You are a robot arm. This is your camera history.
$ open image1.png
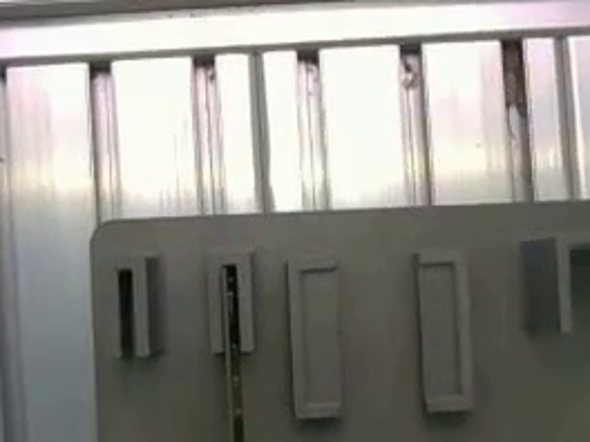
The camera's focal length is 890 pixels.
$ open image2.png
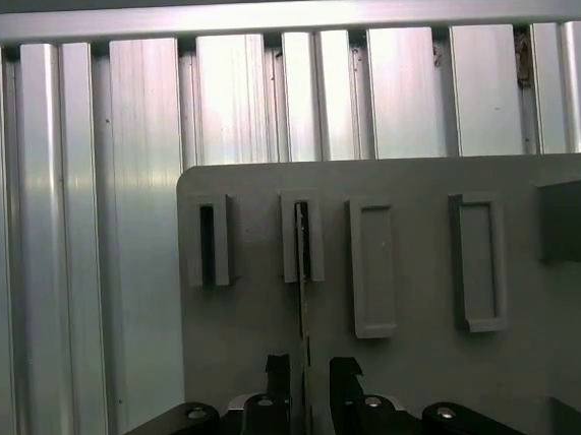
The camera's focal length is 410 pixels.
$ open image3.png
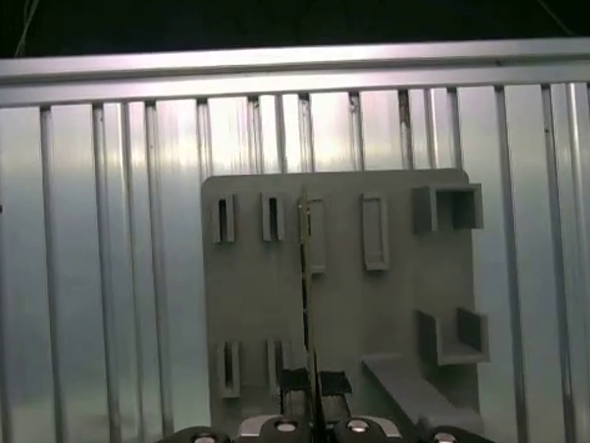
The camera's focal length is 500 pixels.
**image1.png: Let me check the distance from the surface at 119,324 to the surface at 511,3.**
Roughly 19.3 centimeters.

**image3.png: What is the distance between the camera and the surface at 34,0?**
112.7 centimeters.

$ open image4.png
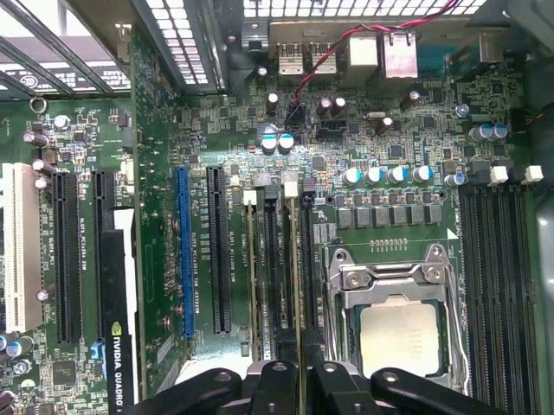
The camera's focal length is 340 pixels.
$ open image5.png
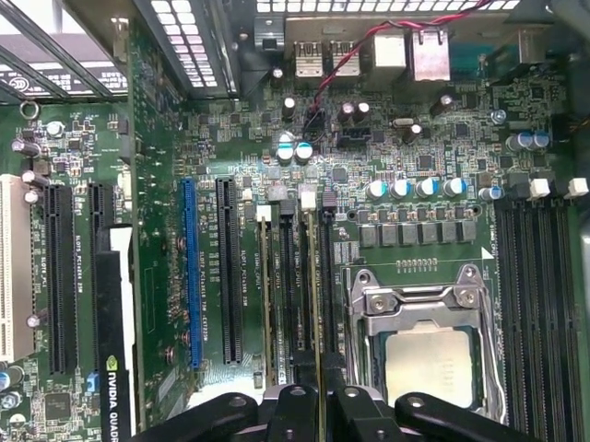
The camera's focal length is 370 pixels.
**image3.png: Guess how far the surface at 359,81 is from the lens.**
38.9 centimeters.

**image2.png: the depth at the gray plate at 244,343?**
Estimated at 17.3 centimeters.

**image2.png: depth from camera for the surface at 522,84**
Estimated at 19.4 centimeters.

